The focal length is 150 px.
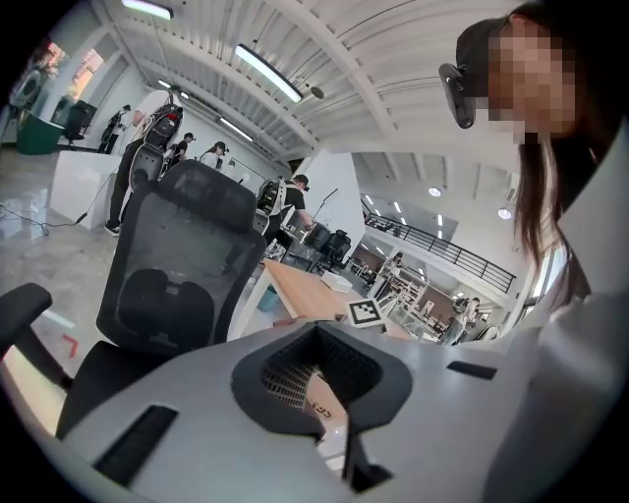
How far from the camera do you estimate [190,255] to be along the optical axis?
0.41m

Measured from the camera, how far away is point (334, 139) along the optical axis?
2626 mm

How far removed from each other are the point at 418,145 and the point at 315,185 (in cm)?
217.8

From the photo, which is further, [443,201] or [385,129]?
[443,201]

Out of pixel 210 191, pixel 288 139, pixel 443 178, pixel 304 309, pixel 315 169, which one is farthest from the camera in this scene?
pixel 443 178

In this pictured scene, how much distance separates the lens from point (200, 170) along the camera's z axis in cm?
40.8

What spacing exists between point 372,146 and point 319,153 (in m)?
1.26

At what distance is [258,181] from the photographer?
442.0cm

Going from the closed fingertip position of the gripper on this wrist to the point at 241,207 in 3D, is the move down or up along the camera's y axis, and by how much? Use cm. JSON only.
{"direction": "up", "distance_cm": 21.5}

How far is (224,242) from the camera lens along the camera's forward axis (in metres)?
0.50

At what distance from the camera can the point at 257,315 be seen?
1463 millimetres

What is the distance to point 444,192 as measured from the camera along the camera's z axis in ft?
16.56

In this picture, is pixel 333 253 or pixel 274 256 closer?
pixel 274 256

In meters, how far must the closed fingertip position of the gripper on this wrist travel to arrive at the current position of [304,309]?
0.52

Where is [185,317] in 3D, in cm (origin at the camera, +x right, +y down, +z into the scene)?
(-43.2, 22.3, 37.6)

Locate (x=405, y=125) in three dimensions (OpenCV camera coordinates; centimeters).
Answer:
(124.3, -174.1, 149.7)

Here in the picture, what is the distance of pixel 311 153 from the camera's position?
3370mm

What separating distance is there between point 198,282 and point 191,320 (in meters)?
0.14

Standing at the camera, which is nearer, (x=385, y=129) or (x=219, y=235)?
(x=219, y=235)

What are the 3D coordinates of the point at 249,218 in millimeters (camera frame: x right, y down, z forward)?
(-251, -123, 530)

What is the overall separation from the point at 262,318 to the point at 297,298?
1087 millimetres

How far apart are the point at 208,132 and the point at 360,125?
16.149ft

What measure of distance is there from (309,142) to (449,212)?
249.43 inches

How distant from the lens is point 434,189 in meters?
4.97

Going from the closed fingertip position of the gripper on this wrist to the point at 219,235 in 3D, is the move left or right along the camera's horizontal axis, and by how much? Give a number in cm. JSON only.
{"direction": "left", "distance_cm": 35.5}

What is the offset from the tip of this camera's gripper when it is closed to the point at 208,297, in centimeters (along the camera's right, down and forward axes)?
(-37.8, 10.8, 33.1)

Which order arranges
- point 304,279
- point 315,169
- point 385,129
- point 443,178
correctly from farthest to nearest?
point 443,178
point 315,169
point 385,129
point 304,279
